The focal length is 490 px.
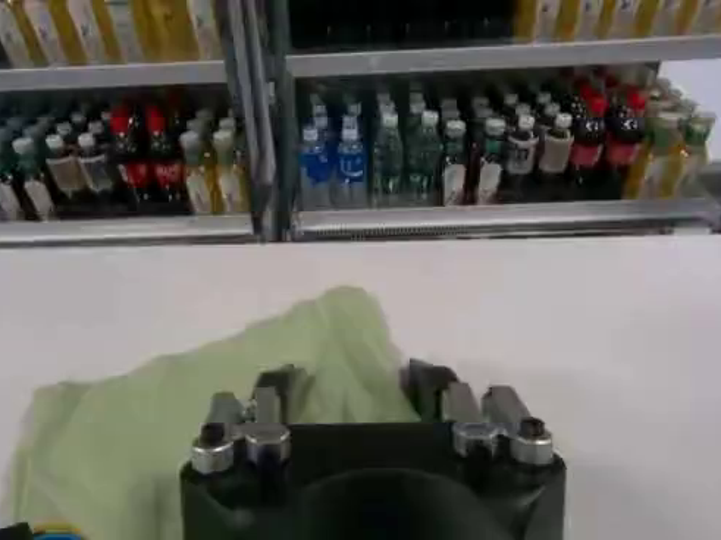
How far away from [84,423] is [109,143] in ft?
3.179

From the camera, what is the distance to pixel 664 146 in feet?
3.325

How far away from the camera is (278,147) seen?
97.1 cm

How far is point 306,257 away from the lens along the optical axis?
0.306 metres

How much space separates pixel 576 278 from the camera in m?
0.288

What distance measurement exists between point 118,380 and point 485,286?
0.660ft

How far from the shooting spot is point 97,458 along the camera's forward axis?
0.198 meters

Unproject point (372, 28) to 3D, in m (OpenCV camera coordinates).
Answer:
(0.022, -0.450, 0.913)

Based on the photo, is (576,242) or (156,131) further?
(156,131)

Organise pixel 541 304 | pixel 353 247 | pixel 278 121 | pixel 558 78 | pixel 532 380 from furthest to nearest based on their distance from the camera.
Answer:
pixel 558 78
pixel 278 121
pixel 353 247
pixel 541 304
pixel 532 380

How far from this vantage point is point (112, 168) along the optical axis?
1.032m

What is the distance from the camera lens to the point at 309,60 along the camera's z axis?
0.892 m

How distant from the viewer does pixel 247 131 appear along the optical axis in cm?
90.1

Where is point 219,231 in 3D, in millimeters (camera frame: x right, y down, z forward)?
(-297, -81, 1015)

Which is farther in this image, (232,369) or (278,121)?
(278,121)

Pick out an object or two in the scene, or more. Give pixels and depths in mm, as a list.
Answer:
- shirt [135,424]: 211 mm

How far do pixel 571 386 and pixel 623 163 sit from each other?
0.964 metres

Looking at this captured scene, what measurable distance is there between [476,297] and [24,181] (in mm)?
1139
